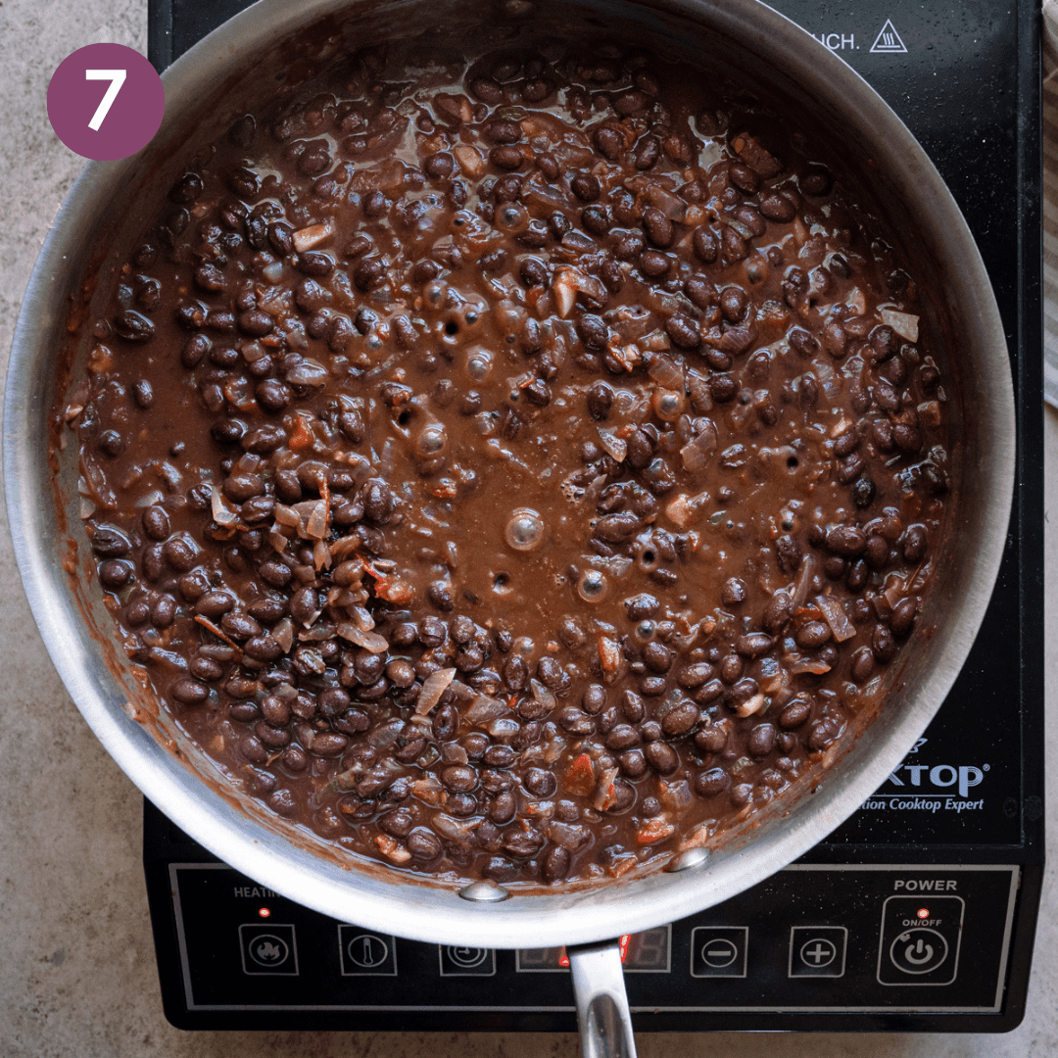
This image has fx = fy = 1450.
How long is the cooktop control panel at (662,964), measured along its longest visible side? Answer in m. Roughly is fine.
0.27 m
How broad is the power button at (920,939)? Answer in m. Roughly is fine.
0.03 m
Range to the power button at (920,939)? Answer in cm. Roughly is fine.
47 cm
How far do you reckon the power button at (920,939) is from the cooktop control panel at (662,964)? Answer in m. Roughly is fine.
0.08 m
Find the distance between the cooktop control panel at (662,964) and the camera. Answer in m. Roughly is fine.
0.47 m
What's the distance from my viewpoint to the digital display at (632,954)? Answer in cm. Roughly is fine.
47 cm
